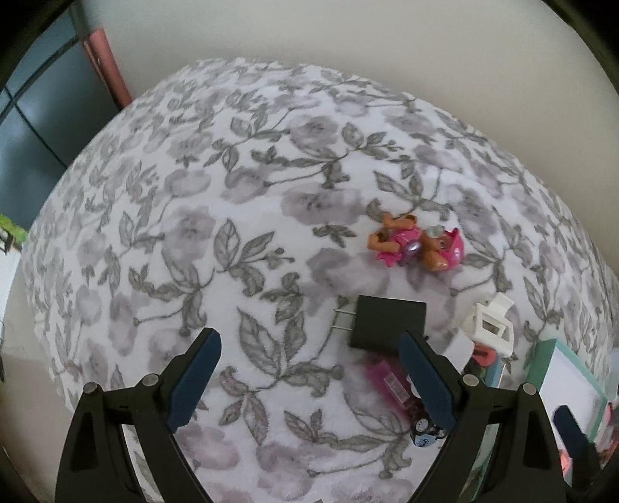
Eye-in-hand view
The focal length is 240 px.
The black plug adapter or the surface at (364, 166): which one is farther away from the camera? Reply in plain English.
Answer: The surface at (364, 166) is more distant.
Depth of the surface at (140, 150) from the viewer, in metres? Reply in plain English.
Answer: 0.273 metres, roughly.
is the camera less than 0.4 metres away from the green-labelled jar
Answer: This image doesn't seem to have a green-labelled jar in it.
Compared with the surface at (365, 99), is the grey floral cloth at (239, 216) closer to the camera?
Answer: Yes
